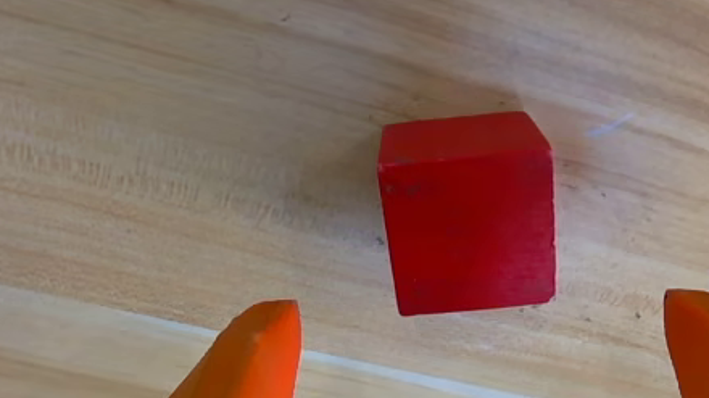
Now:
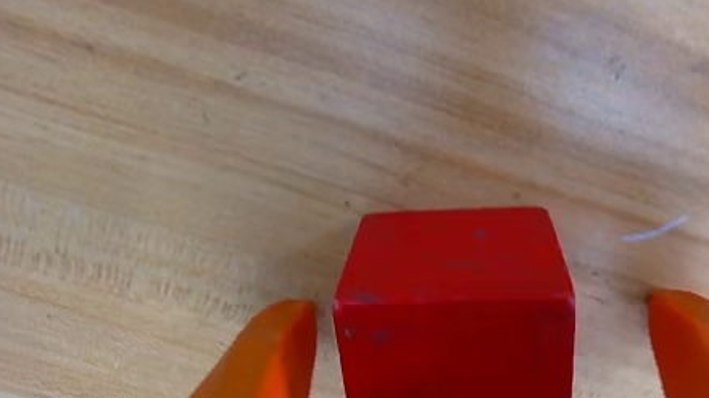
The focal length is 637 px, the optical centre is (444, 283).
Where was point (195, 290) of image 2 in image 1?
[250, 200]
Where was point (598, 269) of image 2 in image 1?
[568, 161]
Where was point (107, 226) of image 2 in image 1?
[178, 149]
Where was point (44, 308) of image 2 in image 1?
[125, 224]
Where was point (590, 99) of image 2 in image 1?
[552, 22]
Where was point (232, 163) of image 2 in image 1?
[280, 90]
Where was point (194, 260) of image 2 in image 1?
[249, 173]
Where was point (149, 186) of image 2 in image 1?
[213, 112]
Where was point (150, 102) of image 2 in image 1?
[215, 43]
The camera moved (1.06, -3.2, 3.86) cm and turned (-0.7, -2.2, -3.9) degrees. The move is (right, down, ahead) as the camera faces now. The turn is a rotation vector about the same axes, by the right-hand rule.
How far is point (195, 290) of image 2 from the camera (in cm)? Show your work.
In image 1: (250, 200)
Lens distortion: small
Corrected for the turn = (250, 200) rotated by (0.7, 2.2, 3.9) degrees = (282, 181)
Parallax in y = 181 - 290 = -109 px
Pixels from centre = 181 - 283 = -102 px
Depth = (focal length * move down - pixels from centre * move ahead) / parallax = (637 * (-3.2) - (-102) * 3.86) / (-109) = (-2038.4 - (-393.72)) / (-109) = -1644.68 / (-109) = 15.1 cm
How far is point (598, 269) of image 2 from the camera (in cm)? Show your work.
In image 1: (568, 161)
Lens distortion: small
Corrected for the turn = (568, 161) rotated by (0.7, 2.2, 3.9) degrees = (602, 161)
Parallax in y = 161 - 269 = -108 px
Pixels from centre = 161 - 283 = -122 px
Depth = (focal length * move down - pixels from centre * move ahead) / parallax = (637 * (-3.2) - (-122) * 3.86) / (-108) = (-2038.4 - (-470.92)) / (-108) = -1567.48 / (-108) = 14.5 cm
